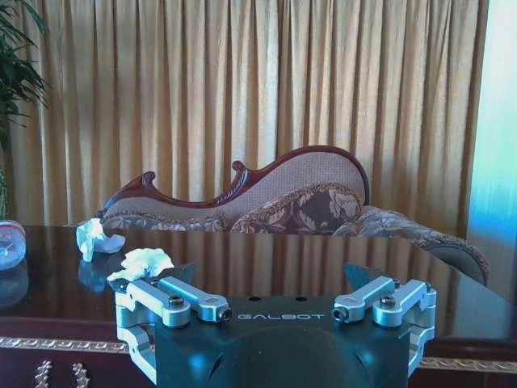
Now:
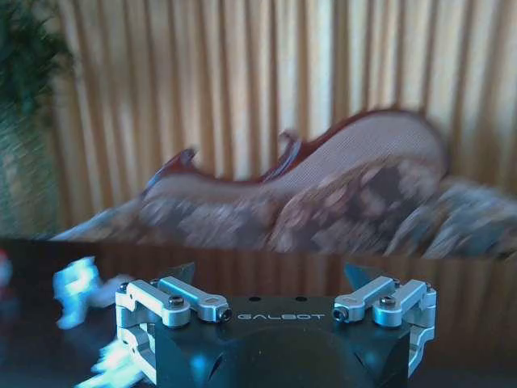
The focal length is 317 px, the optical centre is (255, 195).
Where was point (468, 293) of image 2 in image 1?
[350, 245]
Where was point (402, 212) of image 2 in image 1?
[331, 228]
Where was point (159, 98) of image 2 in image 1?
[121, 127]
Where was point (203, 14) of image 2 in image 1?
[168, 58]
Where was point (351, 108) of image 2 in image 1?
[292, 146]
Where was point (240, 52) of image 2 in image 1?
[199, 93]
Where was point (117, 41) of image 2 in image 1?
[84, 73]
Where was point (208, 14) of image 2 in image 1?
[172, 58]
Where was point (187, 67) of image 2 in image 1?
[150, 101]
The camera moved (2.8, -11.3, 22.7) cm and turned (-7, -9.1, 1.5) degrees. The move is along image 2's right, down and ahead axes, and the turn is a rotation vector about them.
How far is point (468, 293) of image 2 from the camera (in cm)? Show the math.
Match in image 1: (350, 245)
Lens distortion: small
Corrected for the turn = (350, 245) rotated by (7, 9.1, -1.5) degrees = (408, 204)
Shift in y = 204 - 293 = -89 px
Pixels from centre = 204 - 195 = 9 px
Depth = (focal length * move down - pixels from centre * move ahead) / shift = (317 * (-11.3) - 9 * 22.7) / (-89) = (-3582.1 - 204.3) / (-89) = -3786.4 / (-89) = 42.5 cm
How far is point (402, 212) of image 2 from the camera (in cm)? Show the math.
Match in image 1: (331, 228)
Lens distortion: small
Corrected for the turn = (331, 228) rotated by (7, 9.1, -1.5) degrees = (387, 187)
Shift in y = 187 - 212 = -25 px
Pixels from centre = 187 - 195 = -8 px
Depth = (focal length * move down - pixels from centre * move ahead) / shift = (317 * (-11.3) - (-8) * 22.7) / (-25) = (-3582.1 - (-181.6)) / (-25) = -3400.5 / (-25) = 136.0 cm
